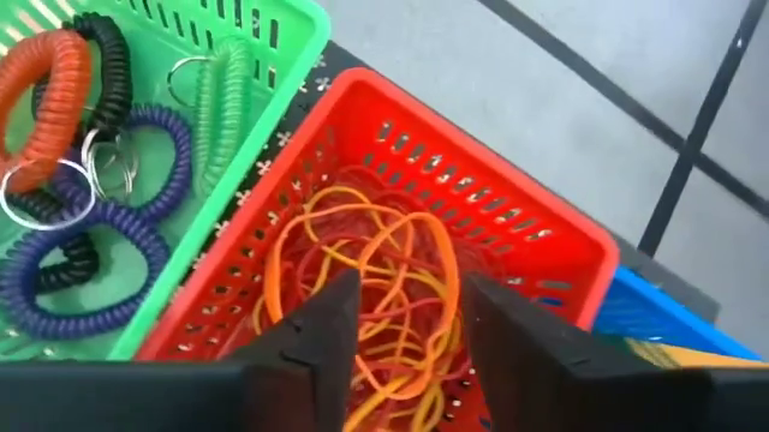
Q1. From the middle of the image, which direction, right or left, should a sideways sweep go so that it reaches the border having never met the green basket at [172, 29]?
a: left b: right
A1. b

Q2. Reading the camera's view from left to right, is the gripper reached after the green spiral coil?
a: yes b: no
A2. a

Q3. If this photo were flipped top-to-bottom, on which side would the green spiral coil appear, left or right?
a: left b: right
A3. a

Q4. Which image half, left or right, should the arm drop a lid in so it shares a side with the part of the green basket at [172, 29]?
a: left b: right
A4. a

